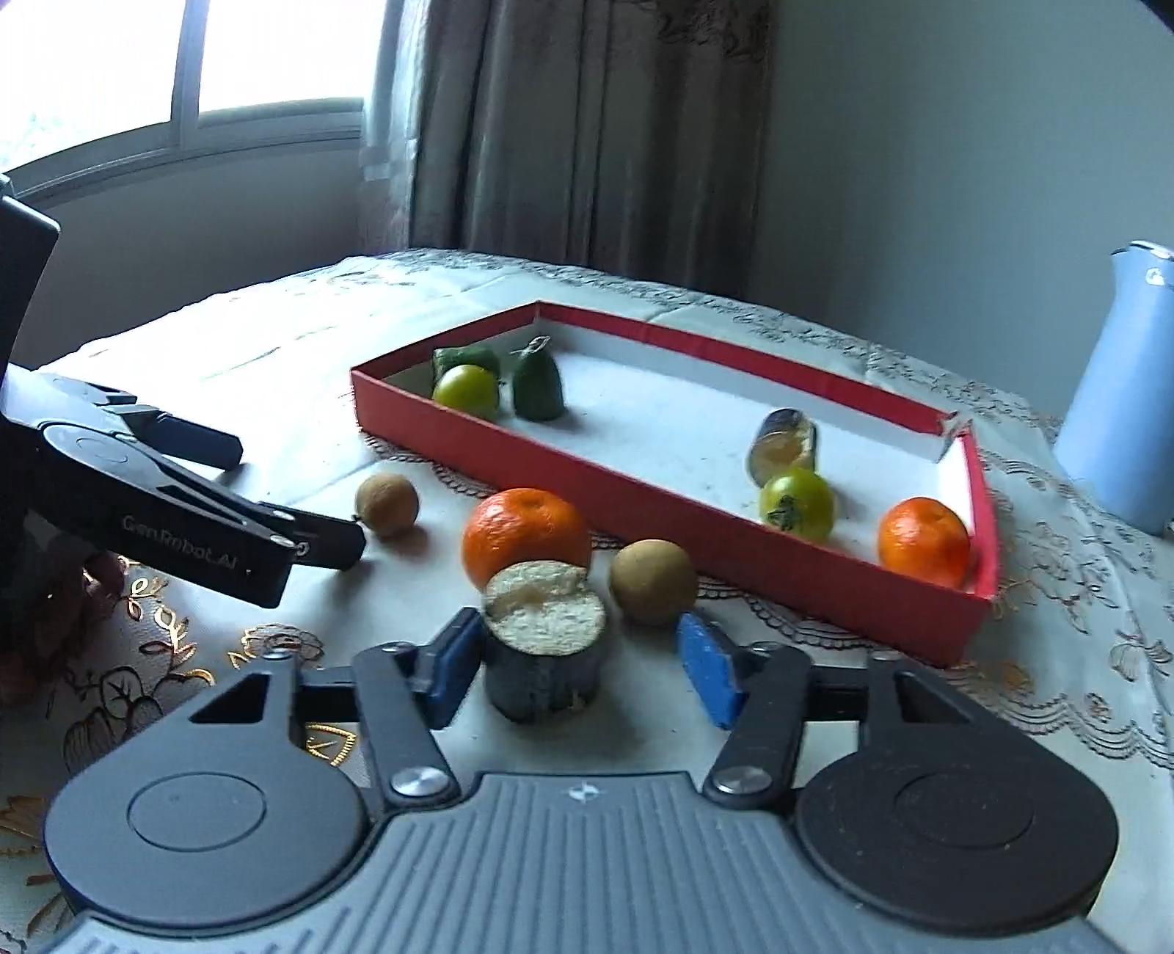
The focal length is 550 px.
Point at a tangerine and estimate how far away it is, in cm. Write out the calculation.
Location: (519, 525)
Edges: (461, 546), (584, 521)
Size in pixels = sqrt((584 - 461)^2 + (546 - 521)^2) = 126 px
Physical size ≈ 4.1 cm
Distance = focal length * physical size / size in pixels = 550 * 4.1 / 126 = 17.9 cm
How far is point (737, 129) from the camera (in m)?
1.081
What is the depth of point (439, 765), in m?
0.061
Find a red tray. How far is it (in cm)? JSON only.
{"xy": [927, 621], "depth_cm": 16.5}
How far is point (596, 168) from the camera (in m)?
0.910
